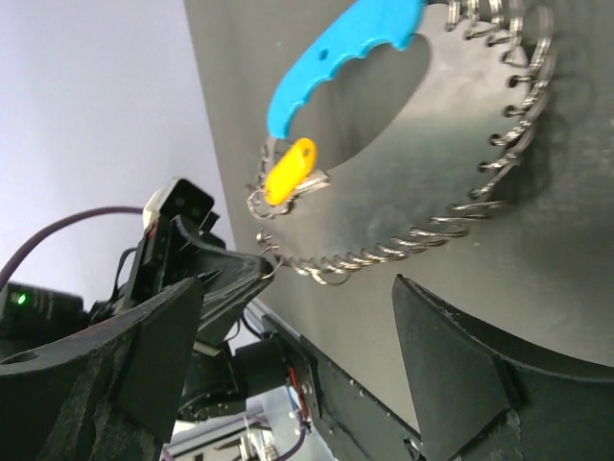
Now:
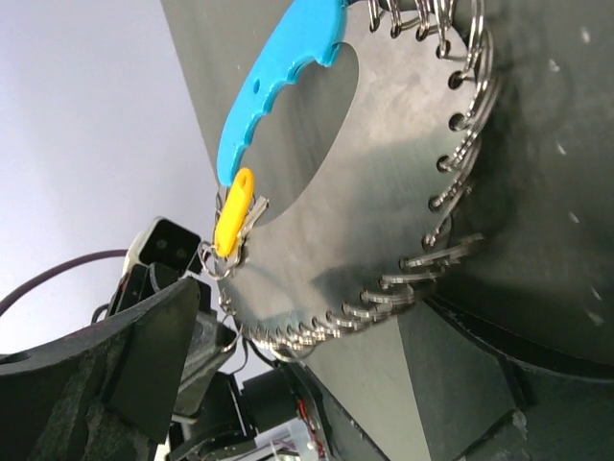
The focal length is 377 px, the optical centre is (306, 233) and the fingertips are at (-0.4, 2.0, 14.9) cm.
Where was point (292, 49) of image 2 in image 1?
[367, 30]
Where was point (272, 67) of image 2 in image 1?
[344, 41]
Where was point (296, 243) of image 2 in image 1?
[354, 191]
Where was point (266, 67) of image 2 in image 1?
[336, 40]
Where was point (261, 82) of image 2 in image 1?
[330, 51]
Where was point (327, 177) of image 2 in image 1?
[390, 140]
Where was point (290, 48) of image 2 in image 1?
[364, 29]
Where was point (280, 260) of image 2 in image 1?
[334, 205]
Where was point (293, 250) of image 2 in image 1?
[349, 197]
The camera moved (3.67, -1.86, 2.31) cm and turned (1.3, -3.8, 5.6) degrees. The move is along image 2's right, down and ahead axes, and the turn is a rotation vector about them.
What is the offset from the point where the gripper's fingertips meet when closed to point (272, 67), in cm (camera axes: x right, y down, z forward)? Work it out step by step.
Match in image 1: (344, 41)
Lens distortion: small
With the camera's turn undone = (344, 41) rotated by (-1.3, 3.8, -5.6) degrees = (350, 46)
Disparity in x = 350 - 272 = 78 px
Pixels from centre = 350 - 306 = 44 px
Depth = (focal length × move right - pixels from centre × move ahead) / disparity = (377 × 3.67 - 44 × 2.31) / 78 = (1383.59 - 101.64) / 78 = 1281.95 / 78 = 16.4 cm
Right of the camera = (x - centre x) × depth / focal length = (272 - 306) × 16.4 / 377 = -1.5 cm
Down from the camera = (y - centre y) × depth / focal length = (67 - 233) × 16.4 / 377 = -7.2 cm
Offset = (right, down, depth) - fingertips = (-1.5, -7.2, 16.4) - (-0.4, 2.0, 14.9) = (-1.1, -9.2, 1.5) cm
Would closing now pinch that exact spot? no
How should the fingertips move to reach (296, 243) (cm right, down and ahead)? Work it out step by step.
Match in image 1: (354, 191)
Lens distortion: small
With the camera's turn undone = (354, 191) rotated by (-1.3, 3.8, -5.6) degrees = (376, 193)
Disparity in x = 376 - 296 = 80 px
Pixels from centre = 376 - 306 = 70 px
Depth = (focal length × move right - pixels from centre × move ahead) / disparity = (377 × 3.67 - 70 × 2.31) / 80 = (1383.59 - 161.7) / 80 = 1221.89 / 80 = 15.3 cm
Right of the camera = (x - centre x) × depth / focal length = (296 - 306) × 15.3 / 377 = -0.4 cm
Down from the camera = (y - centre y) × depth / focal length = (243 - 233) × 15.3 / 377 = 0.4 cm
Offset = (right, down, depth) - fingertips = (-0.4, 0.4, 15.3) - (-0.4, 2.0, 14.9) = (0.0, -1.6, 0.4) cm
Would closing now pinch that exact spot? maybe
